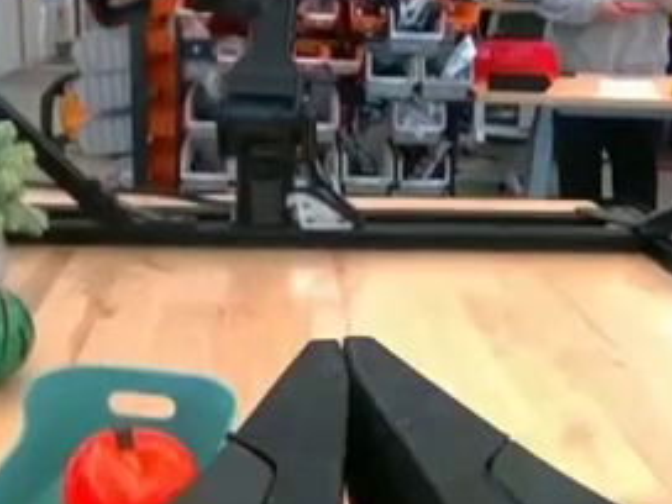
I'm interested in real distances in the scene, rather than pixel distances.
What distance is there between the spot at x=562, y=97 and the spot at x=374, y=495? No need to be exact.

approximately 250 centimetres

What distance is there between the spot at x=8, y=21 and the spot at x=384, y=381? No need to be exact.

approximately 535 centimetres

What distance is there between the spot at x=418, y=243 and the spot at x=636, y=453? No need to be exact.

approximately 35 centimetres

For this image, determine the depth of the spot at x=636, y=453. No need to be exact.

approximately 47 centimetres

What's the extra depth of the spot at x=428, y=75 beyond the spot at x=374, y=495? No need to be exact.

approximately 228 centimetres

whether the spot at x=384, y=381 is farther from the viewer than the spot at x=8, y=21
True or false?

false

